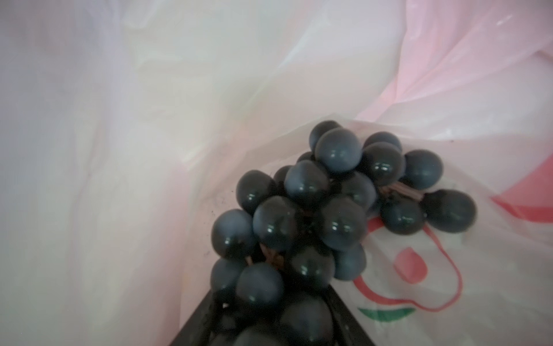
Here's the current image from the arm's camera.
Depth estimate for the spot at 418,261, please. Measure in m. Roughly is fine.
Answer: 0.09
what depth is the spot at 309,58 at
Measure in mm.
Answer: 145
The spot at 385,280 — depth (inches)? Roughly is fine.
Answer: 4
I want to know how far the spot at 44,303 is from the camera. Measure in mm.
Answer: 183
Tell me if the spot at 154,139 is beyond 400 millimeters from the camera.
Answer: no
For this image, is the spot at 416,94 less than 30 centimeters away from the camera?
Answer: yes
